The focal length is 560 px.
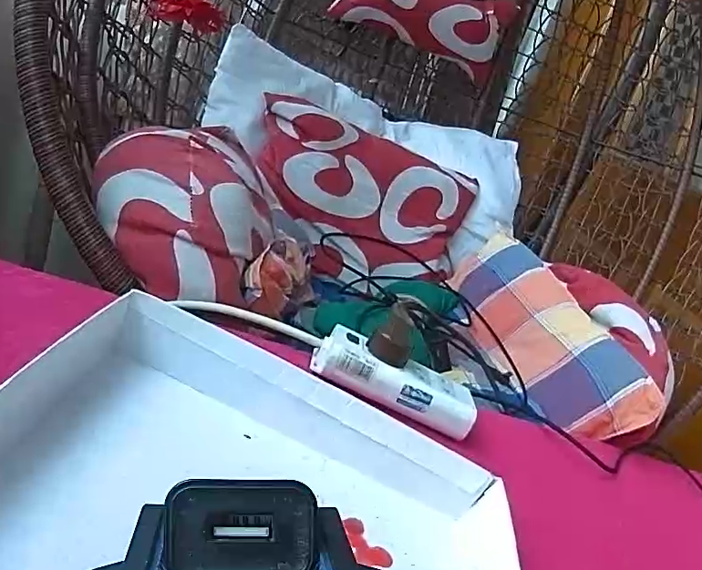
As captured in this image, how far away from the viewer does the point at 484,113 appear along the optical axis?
1.05 meters

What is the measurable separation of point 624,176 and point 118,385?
0.94 m

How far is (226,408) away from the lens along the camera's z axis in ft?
1.04

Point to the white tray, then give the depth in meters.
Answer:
(25, 470), 0.205 meters

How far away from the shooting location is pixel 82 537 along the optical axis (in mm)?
191

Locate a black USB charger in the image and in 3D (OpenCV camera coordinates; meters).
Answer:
(242, 531), at (-0.019, 0.045, 0.094)

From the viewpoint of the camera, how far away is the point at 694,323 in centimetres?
72.6

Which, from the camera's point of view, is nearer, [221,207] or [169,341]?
[169,341]

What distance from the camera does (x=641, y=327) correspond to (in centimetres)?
62.3

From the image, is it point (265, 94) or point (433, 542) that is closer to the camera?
point (433, 542)

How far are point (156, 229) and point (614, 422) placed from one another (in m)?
0.50

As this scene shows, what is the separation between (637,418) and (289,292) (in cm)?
40.1

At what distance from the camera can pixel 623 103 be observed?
99.2cm

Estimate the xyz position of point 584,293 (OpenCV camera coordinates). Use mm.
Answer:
(309, 0, 698)

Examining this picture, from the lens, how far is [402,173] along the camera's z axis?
0.89 m

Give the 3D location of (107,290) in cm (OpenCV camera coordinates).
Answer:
(-18.2, 0.1, 39.6)

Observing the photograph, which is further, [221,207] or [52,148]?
[221,207]

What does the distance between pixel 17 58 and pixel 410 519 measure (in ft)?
1.35

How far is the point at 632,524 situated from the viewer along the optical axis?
0.44m
